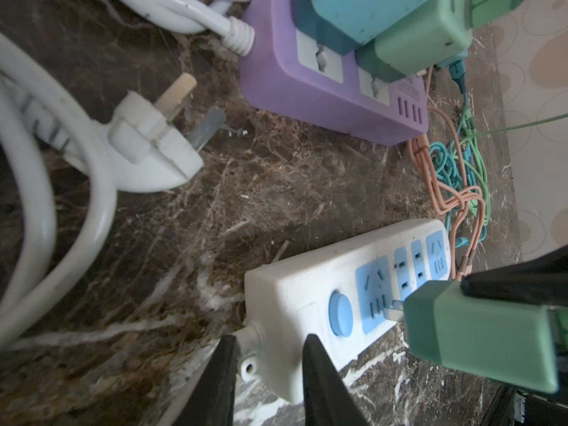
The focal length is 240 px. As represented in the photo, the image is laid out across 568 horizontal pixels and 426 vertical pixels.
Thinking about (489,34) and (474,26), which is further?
(489,34)

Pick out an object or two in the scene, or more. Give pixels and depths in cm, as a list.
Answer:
- purple power strip (318, 92): 12.5 cm
- three-pin plug (152, 147): 7.2 cm

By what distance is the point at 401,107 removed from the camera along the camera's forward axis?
0.177 m

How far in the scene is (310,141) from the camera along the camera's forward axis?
15.9 centimetres

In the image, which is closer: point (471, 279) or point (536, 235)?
point (471, 279)

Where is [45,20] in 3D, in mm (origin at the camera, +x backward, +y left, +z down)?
(-78, 84, -63)

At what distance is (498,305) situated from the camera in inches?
3.83

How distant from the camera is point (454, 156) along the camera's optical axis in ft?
1.039

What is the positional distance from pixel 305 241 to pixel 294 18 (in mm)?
108

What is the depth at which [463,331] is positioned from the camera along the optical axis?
99 mm

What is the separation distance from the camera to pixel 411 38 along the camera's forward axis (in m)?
0.123

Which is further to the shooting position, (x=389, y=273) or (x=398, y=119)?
(x=398, y=119)

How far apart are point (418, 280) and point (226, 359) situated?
0.147 m

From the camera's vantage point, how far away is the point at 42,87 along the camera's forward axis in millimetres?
56

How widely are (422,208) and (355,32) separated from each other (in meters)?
0.193

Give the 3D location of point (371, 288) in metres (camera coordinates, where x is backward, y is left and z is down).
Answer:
(-0.136, -0.048, 0.039)

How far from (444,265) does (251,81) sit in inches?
7.72

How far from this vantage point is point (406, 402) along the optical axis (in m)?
0.207
